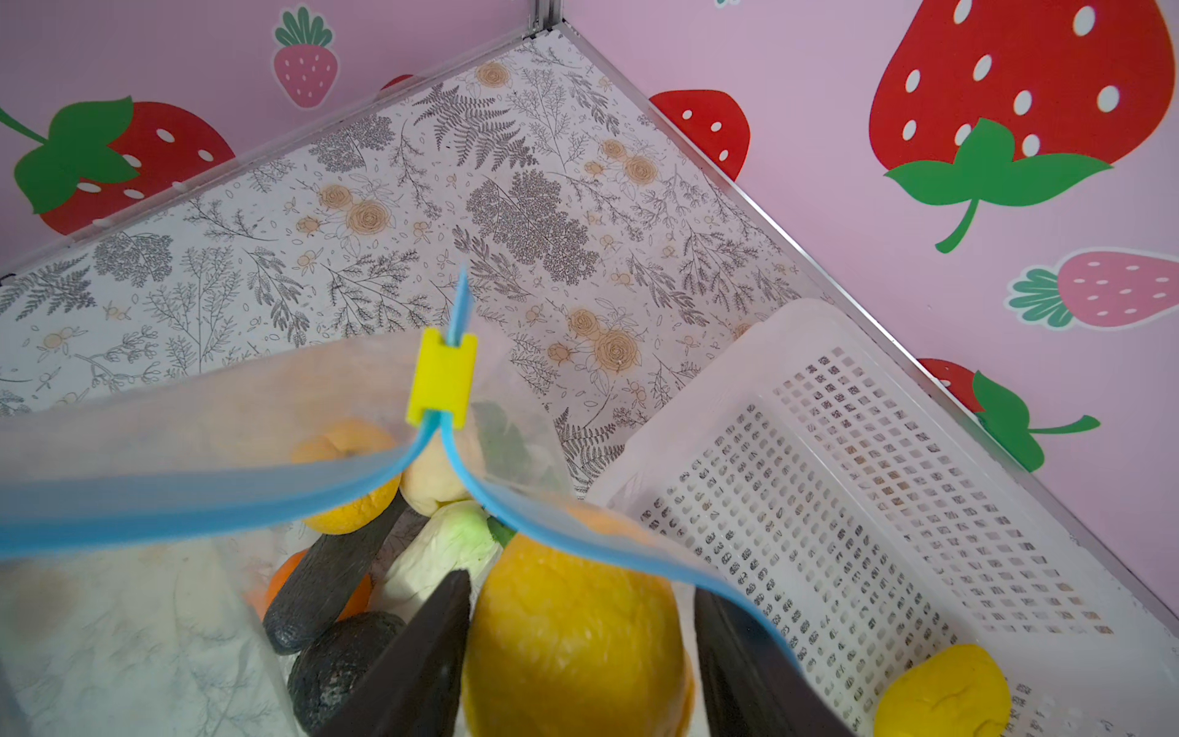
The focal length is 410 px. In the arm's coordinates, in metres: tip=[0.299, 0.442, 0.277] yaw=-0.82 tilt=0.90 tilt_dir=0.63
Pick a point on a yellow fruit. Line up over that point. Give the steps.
Yellow fruit: pixel (952, 697)
Spot straight below the gripper: (578, 594)
Offset right in the picture ≈ 0.304 m
Offset up in the picture ≈ -0.080 m
Picture right, in the arm's axes = (cos(yaw), sin(yaw)) = (cos(-0.82), sin(-0.82)) = (0.682, -0.731)
Picture up, in the arm's axes = (-sin(yaw), cos(yaw)) = (0.731, 0.682)
Move = offset right × picture right + offset up × picture up = 0.304 × (0.682, -0.731) + (-0.080) × (0.731, 0.682) = (0.149, -0.277) m
Goal = tip + move = (0.299, 0.442) + (0.149, -0.277) = (0.448, 0.165) m
Length of the move = √(0.149² + (-0.277)²) = 0.315 m
Lined up already (within 0.02 m)? 0.315 ≥ 0.02, so no
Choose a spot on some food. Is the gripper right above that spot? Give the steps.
Food: pixel (456, 543)
Spot straight below the gripper: (578, 594)
Offset right in the picture ≈ -0.050 m
Offset up in the picture ≈ 0.015 m
Picture right, in the arm's axes = (cos(yaw), sin(yaw)) = (cos(-0.82), sin(-0.82)) = (0.682, -0.731)
Picture up, in the arm's axes = (-sin(yaw), cos(yaw)) = (0.731, 0.682)
Move = offset right × picture right + offset up × picture up = -0.050 × (0.682, -0.731) + 0.015 × (0.731, 0.682) = (-0.023, 0.047) m
Goal = tip + move = (0.299, 0.442) + (-0.023, 0.047) = (0.276, 0.489) m
Length of the move = √((-0.023)² + 0.047²) = 0.052 m
Lined up (within 0.02 m)? 0.052 ≥ 0.02, so no
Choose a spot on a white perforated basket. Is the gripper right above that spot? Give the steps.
White perforated basket: pixel (800, 467)
Spot straight below the gripper: (578, 594)
Offset right in the picture ≈ 0.248 m
Offset up in the picture ≈ 0.079 m
Picture right, in the arm's axes = (cos(yaw), sin(yaw)) = (cos(-0.82), sin(-0.82)) = (0.682, -0.731)
Picture up, in the arm's axes = (-sin(yaw), cos(yaw)) = (0.731, 0.682)
Move = offset right × picture right + offset up × picture up = 0.248 × (0.682, -0.731) + 0.079 × (0.731, 0.682) = (0.227, -0.127) m
Goal = tip + move = (0.299, 0.442) + (0.227, -0.127) = (0.526, 0.315) m
Length of the move = √(0.227² + (-0.127)²) = 0.260 m
Lined up (within 0.02 m)? 0.260 ≥ 0.02, so no
